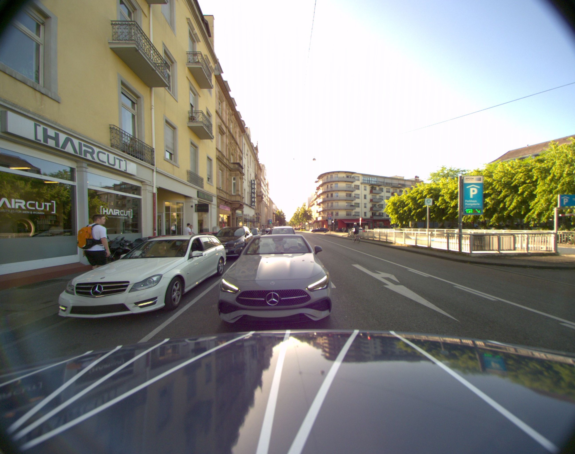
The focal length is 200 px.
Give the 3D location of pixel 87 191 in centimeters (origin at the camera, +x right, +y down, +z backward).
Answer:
(-702, -131, -705)

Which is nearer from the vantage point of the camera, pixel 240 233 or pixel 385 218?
pixel 240 233

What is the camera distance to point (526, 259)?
9.21 meters

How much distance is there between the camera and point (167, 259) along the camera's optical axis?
5.58 metres

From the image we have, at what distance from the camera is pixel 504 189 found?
58.8 ft

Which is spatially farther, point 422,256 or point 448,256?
point 422,256

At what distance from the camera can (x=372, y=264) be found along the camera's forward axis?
8711 mm

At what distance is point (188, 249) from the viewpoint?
501 centimetres

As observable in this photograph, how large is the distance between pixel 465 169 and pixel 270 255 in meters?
53.8

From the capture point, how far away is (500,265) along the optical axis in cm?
815

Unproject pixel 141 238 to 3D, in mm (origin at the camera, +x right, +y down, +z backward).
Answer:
(-6993, 449, -9589)

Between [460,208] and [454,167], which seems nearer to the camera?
[460,208]

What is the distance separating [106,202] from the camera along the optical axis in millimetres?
11110

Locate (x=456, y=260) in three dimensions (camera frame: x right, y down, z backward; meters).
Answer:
(7.81, 1.47, -9.41)

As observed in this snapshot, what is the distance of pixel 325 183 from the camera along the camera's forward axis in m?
63.9

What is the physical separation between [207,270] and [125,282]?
2183 mm

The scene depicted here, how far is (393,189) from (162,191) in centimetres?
7307

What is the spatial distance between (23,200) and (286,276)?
13.5 metres

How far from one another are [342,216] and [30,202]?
57.8 m

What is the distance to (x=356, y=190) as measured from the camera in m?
63.2

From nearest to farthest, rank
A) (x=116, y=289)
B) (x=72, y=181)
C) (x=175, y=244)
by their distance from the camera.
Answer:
(x=116, y=289) < (x=175, y=244) < (x=72, y=181)

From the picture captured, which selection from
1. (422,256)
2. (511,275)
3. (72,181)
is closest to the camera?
(72,181)

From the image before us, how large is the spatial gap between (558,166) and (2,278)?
28123 millimetres
